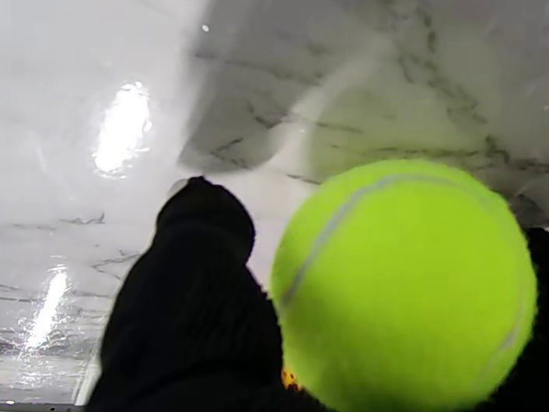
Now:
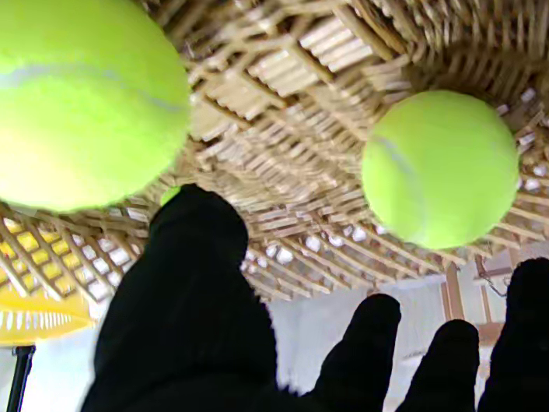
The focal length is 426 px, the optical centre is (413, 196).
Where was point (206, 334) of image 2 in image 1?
on the gripper
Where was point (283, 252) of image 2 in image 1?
hidden
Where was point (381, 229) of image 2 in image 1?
out of view
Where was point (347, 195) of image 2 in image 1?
out of view
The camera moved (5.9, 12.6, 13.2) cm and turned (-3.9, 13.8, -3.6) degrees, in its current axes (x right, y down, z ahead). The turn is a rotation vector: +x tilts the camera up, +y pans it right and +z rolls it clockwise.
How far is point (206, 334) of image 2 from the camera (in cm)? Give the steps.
Same point in image 1: it moves with the camera, so can't triangulate
Depth ≈ 6.2 cm
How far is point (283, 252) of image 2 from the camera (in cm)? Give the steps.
Same point in image 1: hidden, so can't triangulate
Depth ≈ 27.6 cm
